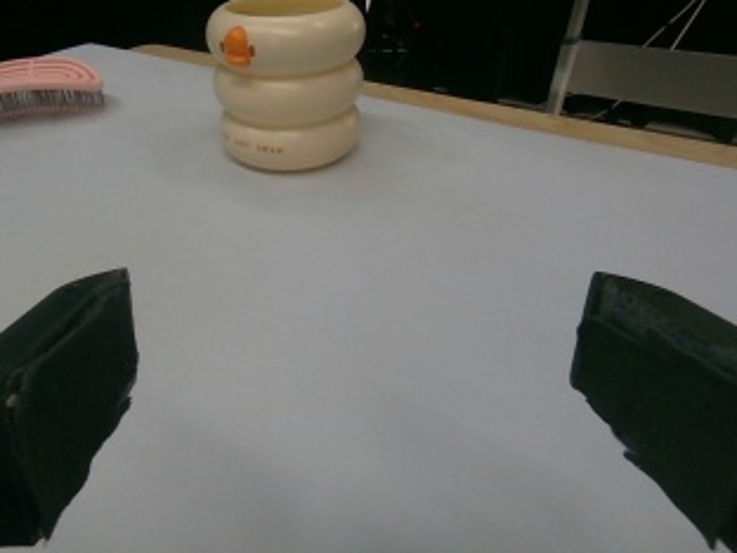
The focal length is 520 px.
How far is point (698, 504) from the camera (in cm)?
6.5
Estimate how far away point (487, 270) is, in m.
0.259
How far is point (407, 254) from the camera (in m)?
0.274
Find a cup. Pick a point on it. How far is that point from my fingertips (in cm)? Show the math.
Where the fingertips would meet: pixel (342, 298), depth ≈ 11.2 cm
Cup: pixel (287, 81), depth ≈ 31.1 cm
Forward = object depth - fingertip depth = 31.1 - 11.2 = 19.9 cm
Right of the fingertips ≈ -1.8 cm
Down from the fingertips ≈ -12.0 cm
Distance = √(forward² + right² + down²) = √(19.9² + (-1.8)² + (-12.0)²) = 23.3 cm
